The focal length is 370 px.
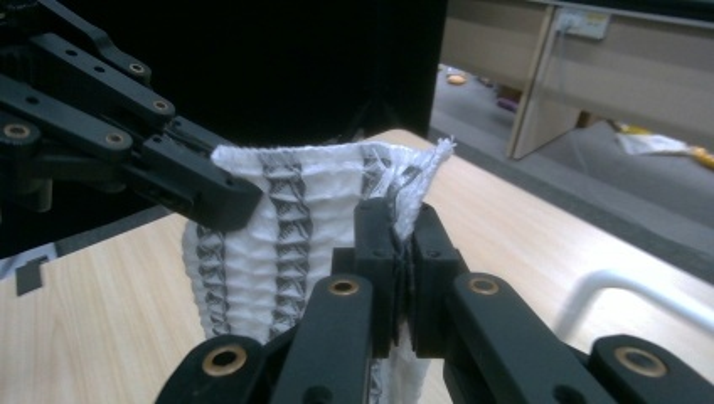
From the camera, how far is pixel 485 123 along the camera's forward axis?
6.741 feet

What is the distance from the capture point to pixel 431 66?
1.34 m

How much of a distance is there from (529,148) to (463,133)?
0.35 meters

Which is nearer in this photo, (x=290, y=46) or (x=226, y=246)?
(x=226, y=246)

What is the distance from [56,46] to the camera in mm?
128

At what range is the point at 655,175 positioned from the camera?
64.76 inches

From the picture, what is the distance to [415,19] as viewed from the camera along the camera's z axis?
4.167ft

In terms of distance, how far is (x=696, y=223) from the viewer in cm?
139.4

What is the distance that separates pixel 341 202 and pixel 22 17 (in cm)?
12.5

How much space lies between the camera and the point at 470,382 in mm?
64

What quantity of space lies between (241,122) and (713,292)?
112.2cm

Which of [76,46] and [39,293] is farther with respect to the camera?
[39,293]

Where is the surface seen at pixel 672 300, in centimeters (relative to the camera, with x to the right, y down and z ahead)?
(31.2, 9.8, 35.9)

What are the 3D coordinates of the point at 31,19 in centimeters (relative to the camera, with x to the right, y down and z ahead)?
(-11.3, -6.3, 12.7)

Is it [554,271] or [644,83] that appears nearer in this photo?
[554,271]

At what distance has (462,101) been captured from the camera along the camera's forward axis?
7.517 feet

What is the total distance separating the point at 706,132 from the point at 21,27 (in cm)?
165.6

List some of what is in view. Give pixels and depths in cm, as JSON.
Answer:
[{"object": "cloth", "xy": [278, 234], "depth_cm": 12.3}]
